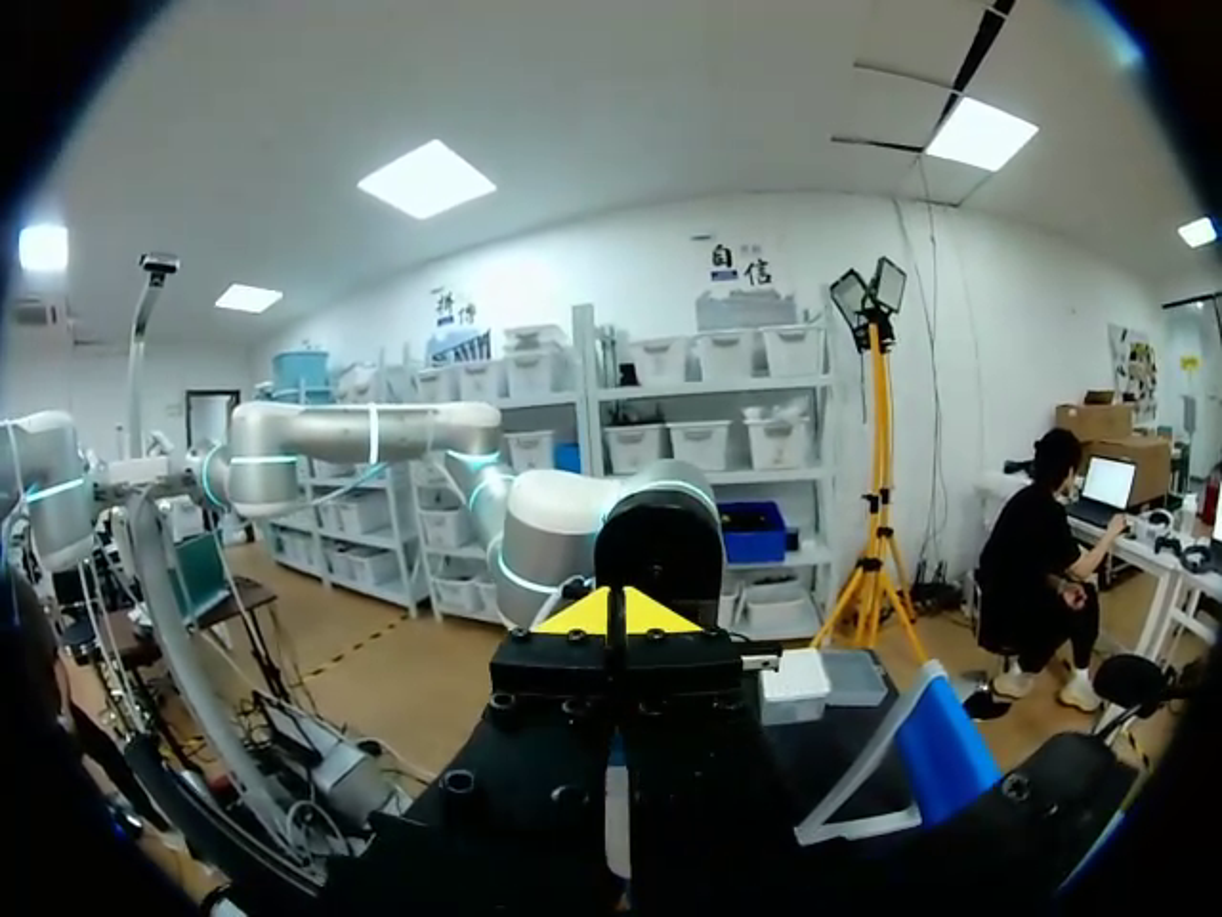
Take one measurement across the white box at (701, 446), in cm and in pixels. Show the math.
Real span ~ 24.6 cm
Opposite edges: (673, 446), (726, 446)
Span in pixels = 726 - 673 = 53 px
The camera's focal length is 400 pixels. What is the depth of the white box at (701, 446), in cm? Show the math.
Depth = focal length * real span / span in pixels = 400 * 24.6 / 53 = 185.7 cm
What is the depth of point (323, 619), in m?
2.095
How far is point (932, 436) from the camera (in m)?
1.914
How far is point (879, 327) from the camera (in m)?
1.430
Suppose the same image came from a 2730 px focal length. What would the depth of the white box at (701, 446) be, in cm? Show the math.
Depth = focal length * real span / span in pixels = 2730 * 24.6 / 53 = 1267.1 cm
